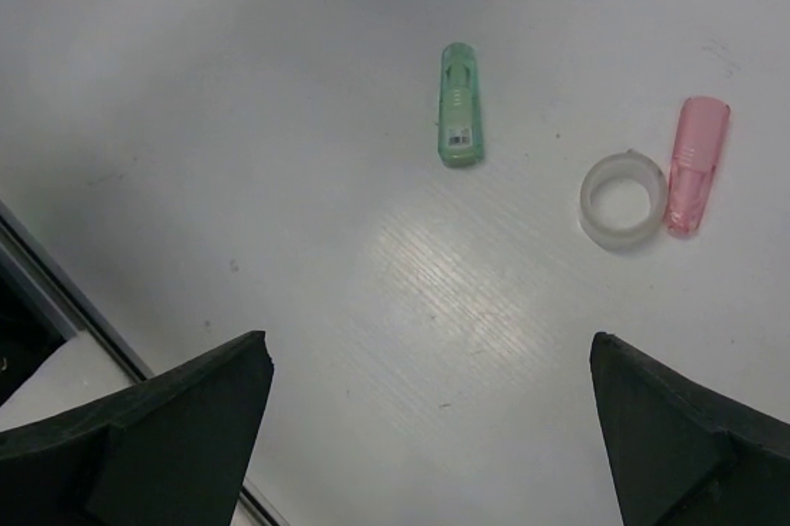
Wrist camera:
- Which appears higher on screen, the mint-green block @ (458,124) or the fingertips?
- The mint-green block @ (458,124).
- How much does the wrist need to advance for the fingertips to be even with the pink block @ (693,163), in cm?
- 17.6 cm.
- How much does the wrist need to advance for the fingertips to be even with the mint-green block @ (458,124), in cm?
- 21.5 cm.
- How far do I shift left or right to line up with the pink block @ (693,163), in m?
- Right by 0.145 m.
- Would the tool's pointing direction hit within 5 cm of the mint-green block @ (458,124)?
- No.
